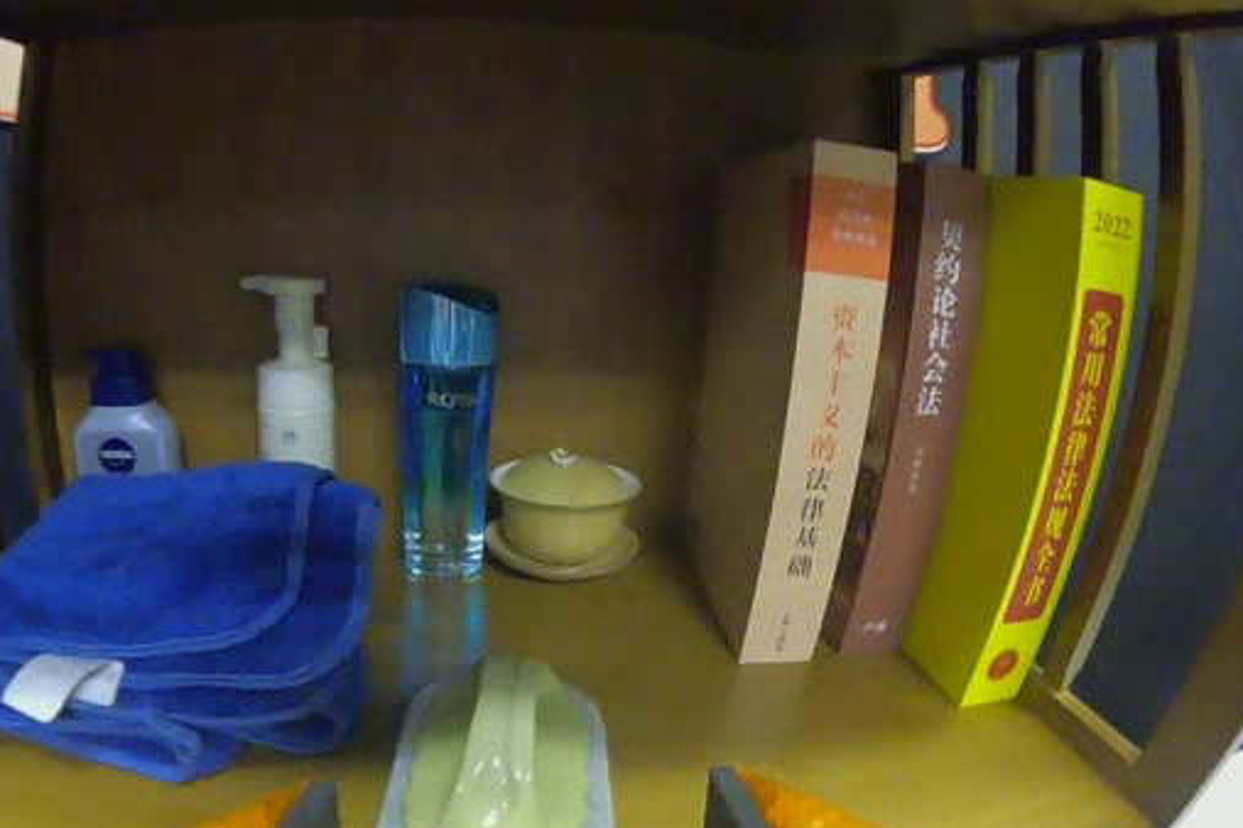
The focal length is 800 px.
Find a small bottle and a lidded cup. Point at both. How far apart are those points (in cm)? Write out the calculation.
Small bottle: at (126, 422), depth ≈ 41.6 cm
Lidded cup: at (565, 513), depth ≈ 41.5 cm
Difference in the image plane ≈ 25.2 cm
Depth difference = 41.6 - 41.5 = 0.1 cm
Distance = √(difference in the image plane² + depth difference²) = √(25.2² + 0.1²) = 25.2 cm
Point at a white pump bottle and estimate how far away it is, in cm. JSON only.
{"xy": [295, 373], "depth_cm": 42.1}
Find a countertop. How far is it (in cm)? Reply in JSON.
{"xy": [883, 765], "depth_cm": 28.6}
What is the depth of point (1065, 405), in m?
0.268
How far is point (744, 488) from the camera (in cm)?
38.3
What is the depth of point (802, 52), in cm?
41.4
